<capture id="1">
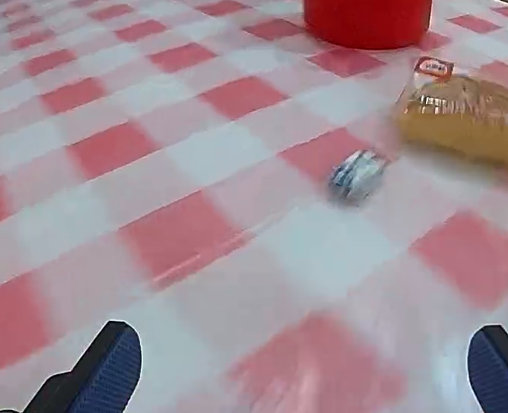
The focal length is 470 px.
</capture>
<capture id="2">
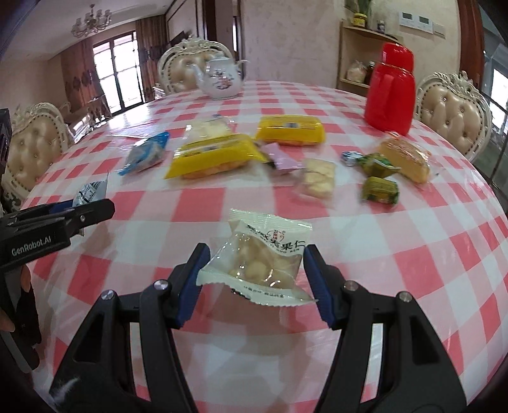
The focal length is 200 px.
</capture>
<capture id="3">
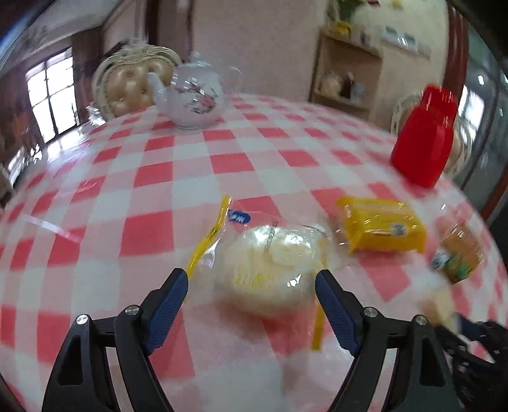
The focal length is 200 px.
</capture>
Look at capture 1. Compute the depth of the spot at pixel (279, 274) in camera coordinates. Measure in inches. approximately 8.7 inches
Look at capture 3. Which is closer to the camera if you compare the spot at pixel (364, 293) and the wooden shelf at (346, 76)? the spot at pixel (364, 293)
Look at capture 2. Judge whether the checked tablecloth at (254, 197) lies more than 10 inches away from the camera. no
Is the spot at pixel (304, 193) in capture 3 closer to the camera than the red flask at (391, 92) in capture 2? yes
